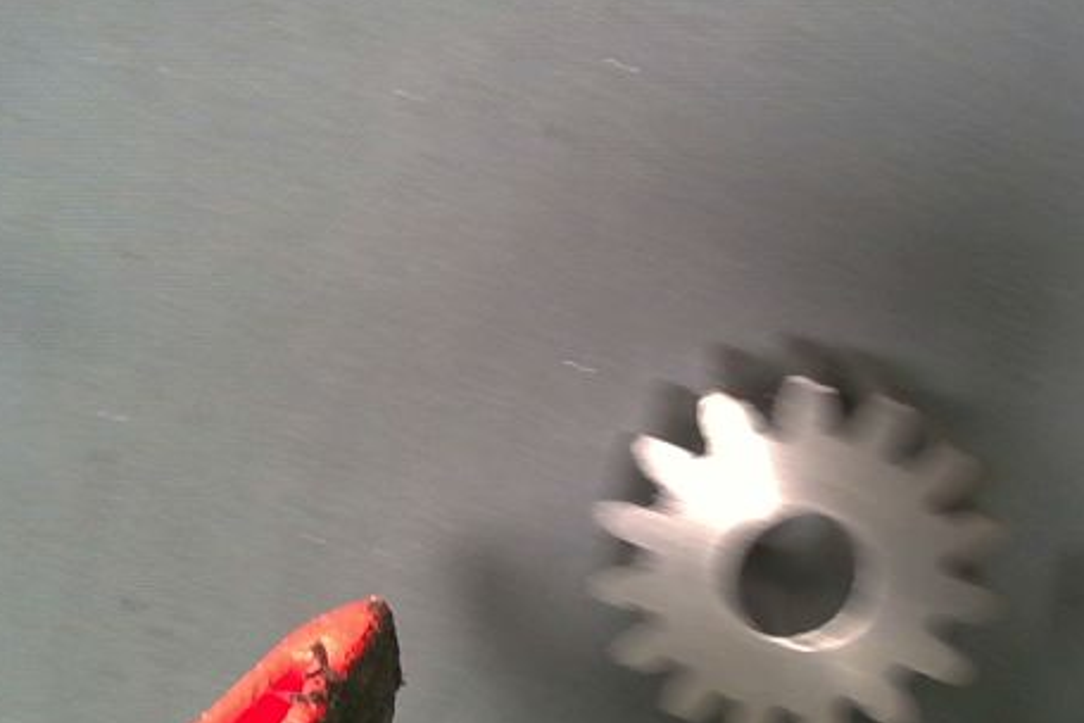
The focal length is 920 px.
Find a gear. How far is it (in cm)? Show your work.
Location: (759, 476)
Endpoints: (789, 720), (801, 378)
Apparent size = sqrt((801 - 789)**2 + (720 - 378)**2) = 342 px
True size ~ 3.7 cm
Distance from the camera = focal length * true size / apparent size = 920 * 3.7 / 342 = 10.0 cm
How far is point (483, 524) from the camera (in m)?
0.121
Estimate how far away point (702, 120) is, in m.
0.107
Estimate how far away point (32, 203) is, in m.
0.113
